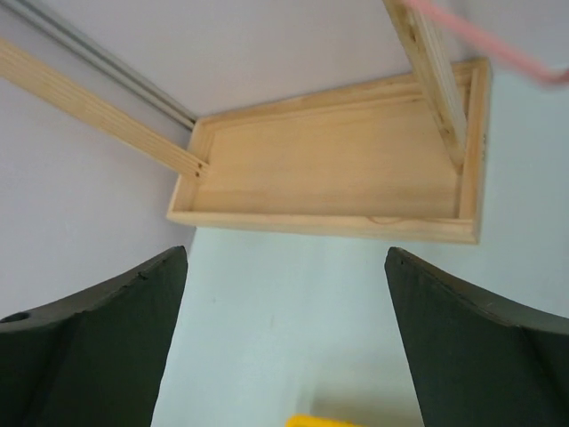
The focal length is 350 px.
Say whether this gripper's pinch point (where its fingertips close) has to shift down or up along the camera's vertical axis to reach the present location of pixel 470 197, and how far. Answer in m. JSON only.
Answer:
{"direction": "up", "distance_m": 0.037}

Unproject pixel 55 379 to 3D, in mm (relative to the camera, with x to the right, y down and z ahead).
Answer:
(-46, 32, 67)

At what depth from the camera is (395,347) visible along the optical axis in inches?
17.14

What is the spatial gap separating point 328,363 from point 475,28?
0.46 m

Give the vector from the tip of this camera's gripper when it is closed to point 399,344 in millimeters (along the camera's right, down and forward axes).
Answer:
(140, 145, 284)

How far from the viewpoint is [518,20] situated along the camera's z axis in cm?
39.3

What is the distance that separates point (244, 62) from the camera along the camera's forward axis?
0.56m

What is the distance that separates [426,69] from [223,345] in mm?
506

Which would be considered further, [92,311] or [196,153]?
[196,153]

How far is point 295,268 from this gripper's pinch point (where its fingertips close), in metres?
0.41

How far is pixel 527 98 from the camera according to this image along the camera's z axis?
44.6 cm

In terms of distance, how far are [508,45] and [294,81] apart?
0.30 m

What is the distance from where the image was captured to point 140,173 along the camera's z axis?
0.69 metres

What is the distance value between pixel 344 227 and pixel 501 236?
19.2cm

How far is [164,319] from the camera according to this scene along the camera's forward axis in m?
0.12

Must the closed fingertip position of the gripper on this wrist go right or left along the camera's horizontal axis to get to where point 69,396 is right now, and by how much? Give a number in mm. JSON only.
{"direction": "left", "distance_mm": 45}

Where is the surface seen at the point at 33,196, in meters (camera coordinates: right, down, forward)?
(-0.407, -0.031, 0.548)

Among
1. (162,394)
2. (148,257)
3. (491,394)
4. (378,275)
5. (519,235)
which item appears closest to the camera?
(491,394)

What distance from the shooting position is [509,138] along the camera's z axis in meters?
0.44

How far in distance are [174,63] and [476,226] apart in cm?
53.5

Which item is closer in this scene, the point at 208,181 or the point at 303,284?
the point at 303,284

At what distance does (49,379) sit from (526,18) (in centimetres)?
51.8

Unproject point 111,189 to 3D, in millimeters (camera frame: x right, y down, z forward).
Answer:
(-332, -48, 647)

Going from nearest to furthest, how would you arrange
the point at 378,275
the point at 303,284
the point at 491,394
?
1. the point at 491,394
2. the point at 378,275
3. the point at 303,284

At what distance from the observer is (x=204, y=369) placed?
1.942ft

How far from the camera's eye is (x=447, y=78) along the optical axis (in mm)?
320

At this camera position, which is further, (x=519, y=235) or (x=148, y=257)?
(x=148, y=257)
